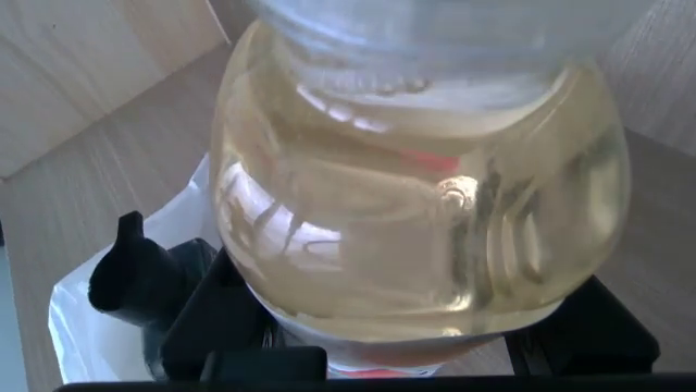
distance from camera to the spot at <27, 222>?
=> About 36.2 cm.
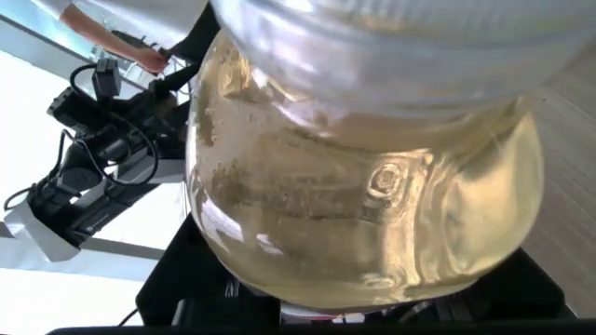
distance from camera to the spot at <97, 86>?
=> About 46.3 cm.
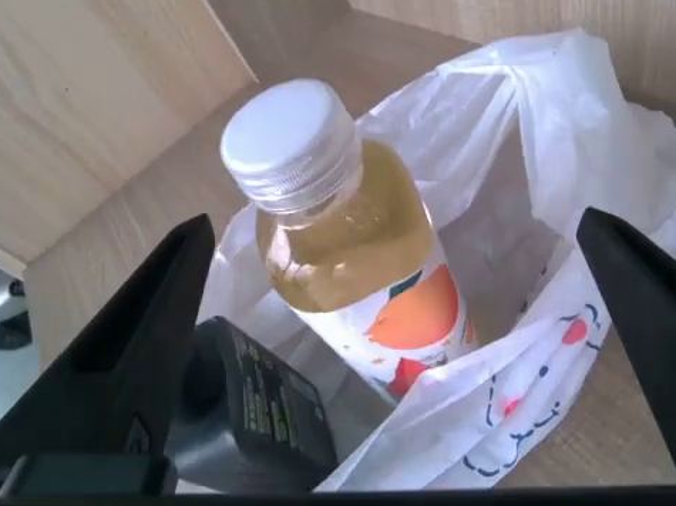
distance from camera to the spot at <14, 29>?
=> About 41.0 cm.
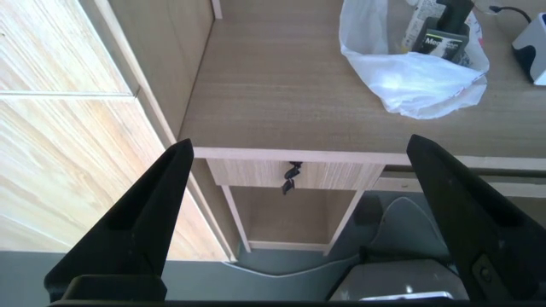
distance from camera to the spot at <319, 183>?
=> About 49.8 cm.
